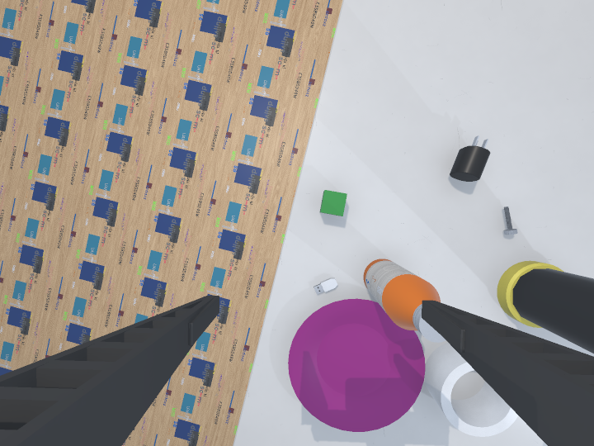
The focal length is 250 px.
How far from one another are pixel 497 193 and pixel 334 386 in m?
0.368

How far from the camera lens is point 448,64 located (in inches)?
14.03

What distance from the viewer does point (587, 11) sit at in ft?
1.130

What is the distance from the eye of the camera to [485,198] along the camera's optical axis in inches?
14.16

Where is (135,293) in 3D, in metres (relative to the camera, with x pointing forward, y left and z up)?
(1.127, 0.726, -0.318)

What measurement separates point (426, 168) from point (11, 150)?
1.689 meters

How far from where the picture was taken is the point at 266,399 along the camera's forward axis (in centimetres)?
38.6

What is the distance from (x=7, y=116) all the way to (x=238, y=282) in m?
1.290

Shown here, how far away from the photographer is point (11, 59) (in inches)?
44.14

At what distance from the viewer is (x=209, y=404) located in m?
1.127

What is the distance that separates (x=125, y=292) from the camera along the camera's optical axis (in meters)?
1.130

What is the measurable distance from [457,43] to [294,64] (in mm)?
849

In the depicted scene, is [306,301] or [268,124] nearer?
[306,301]

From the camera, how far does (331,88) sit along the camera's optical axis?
36.6 cm

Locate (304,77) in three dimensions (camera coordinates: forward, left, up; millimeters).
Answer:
(1058, -30, 615)

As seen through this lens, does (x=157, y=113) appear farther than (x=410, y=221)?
Yes
